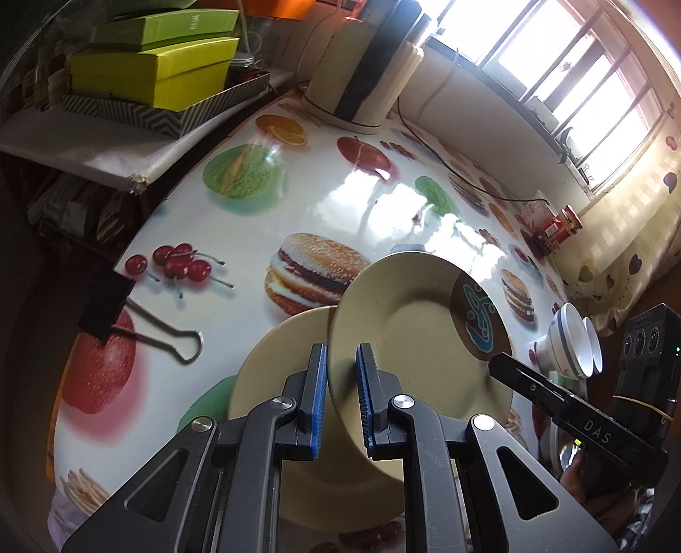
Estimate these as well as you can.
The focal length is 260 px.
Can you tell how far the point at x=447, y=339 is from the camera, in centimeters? I'd say 16.0 centimeters.
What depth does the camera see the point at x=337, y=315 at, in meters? That's 0.127 meters.
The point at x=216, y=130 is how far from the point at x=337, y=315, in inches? About 12.5 inches.
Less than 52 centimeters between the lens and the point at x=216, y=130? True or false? true
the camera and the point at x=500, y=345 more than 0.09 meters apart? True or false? true
